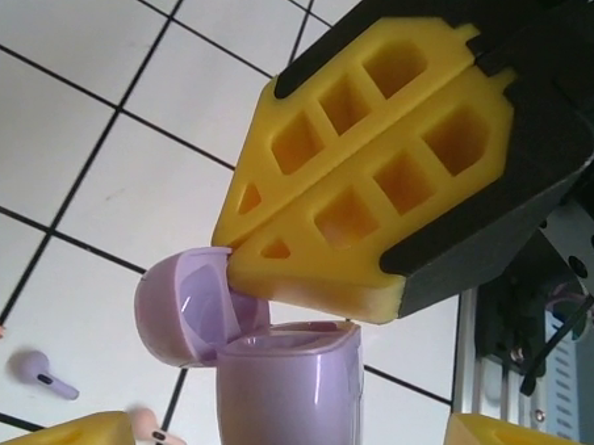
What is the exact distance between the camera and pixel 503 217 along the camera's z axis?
0.085 meters

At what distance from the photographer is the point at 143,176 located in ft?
1.095

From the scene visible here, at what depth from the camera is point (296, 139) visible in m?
0.109

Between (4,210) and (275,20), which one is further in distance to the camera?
(275,20)

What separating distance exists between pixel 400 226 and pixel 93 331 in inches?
9.28

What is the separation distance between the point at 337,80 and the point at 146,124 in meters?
0.275

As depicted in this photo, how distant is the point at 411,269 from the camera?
89mm

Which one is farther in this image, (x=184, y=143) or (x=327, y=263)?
(x=184, y=143)

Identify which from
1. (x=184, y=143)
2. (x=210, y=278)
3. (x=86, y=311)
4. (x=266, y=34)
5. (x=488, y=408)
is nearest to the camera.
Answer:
(x=210, y=278)

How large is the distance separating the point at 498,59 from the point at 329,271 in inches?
1.84

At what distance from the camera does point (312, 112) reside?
0.104 meters

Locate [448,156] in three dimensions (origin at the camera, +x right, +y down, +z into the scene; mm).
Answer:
(29, -12, 100)

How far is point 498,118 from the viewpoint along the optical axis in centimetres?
8.8

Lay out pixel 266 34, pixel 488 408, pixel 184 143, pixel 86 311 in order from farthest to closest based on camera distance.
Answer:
pixel 266 34 → pixel 488 408 → pixel 184 143 → pixel 86 311

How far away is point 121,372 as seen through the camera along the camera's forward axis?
10.94 inches

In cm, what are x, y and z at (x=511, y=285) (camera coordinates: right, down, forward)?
(18.3, 5.4, 44.4)

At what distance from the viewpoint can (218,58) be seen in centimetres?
40.8

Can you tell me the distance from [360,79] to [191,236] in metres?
0.248

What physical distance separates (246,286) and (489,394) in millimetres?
355

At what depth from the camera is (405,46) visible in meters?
0.099

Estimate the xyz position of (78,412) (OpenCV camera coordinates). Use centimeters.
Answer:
(-11.3, 9.8, 25.9)

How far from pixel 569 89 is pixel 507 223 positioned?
0.023m

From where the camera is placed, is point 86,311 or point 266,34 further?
point 266,34
